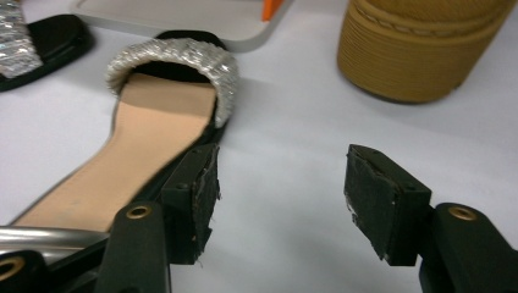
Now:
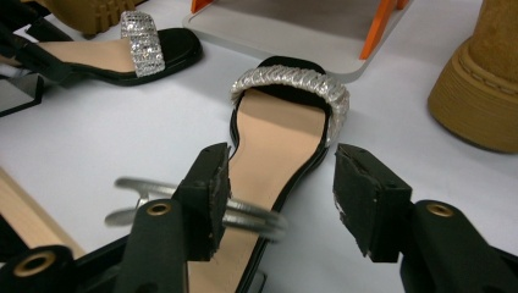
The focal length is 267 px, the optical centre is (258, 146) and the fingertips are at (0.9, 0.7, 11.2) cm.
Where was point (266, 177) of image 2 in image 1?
[131, 172]
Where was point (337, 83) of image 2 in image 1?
[214, 49]
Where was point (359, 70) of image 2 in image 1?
[263, 33]
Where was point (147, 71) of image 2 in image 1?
[17, 70]
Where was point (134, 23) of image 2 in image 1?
out of view
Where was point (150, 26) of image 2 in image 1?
[15, 14]
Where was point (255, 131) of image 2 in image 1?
[136, 121]
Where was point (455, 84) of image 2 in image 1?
[352, 31]
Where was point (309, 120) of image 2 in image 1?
[197, 99]
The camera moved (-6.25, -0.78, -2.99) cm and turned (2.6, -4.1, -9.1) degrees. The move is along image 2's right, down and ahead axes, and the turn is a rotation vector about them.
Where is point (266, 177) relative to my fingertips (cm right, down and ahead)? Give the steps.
Same point in image 1: (131, 172)
Lens distortion: small
With the camera's turn undone = (131, 172) rotated by (-2.6, 4.1, 9.1) degrees = (150, 165)
Shift in x = 150 - 266 = -116 px
Pixels from centre = 150 - 258 = -108 px
Depth = (focal length × move right - pixels from centre × move ahead) / shift = (267 × (-6.25) - (-108) × (-2.99)) / (-116) = (-1668.75 - 322.92) / (-116) = -1991.67 / (-116) = 17.2 cm
Right of the camera = (x - centre x) × depth / focal length = (266 - 258) × 17.2 / 267 = 0.5 cm
Down from the camera = (y - centre y) × depth / focal length = (177 - 146) × 17.2 / 267 = 2.0 cm
From the fingertips = (right, down, depth) - fingertips = (0.5, 2.0, 17.2) - (0.9, 0.7, 11.2) = (-0.4, 1.3, 6.0) cm
Is that point where the fingertips would close? no
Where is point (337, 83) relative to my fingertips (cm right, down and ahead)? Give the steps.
Same point in image 1: (214, 49)
Lens distortion: small
With the camera's turn undone = (214, 49) rotated by (-2.6, 4.1, 9.1) degrees = (248, 59)
Shift in x = 248 - 337 = -89 px
Pixels from centre = 248 - 258 = -10 px
Depth = (focal length × move right - pixels from centre × move ahead) / shift = (267 × (-6.25) - (-10) × (-2.99)) / (-89) = (-1668.75 - 29.9) / (-89) = -1698.65 / (-89) = 19.1 cm
Right of the camera = (x - centre x) × depth / focal length = (337 - 258) × 19.1 / 267 = 5.7 cm
Down from the camera = (y - centre y) × depth / focal length = (83 - 146) × 19.1 / 267 = -4.5 cm
From the fingertips = (right, down, depth) - fingertips = (5.7, -4.5, 19.1) - (0.9, 0.7, 11.2) = (4.8, -5.2, 7.9) cm
Is that point where the fingertips would close? no
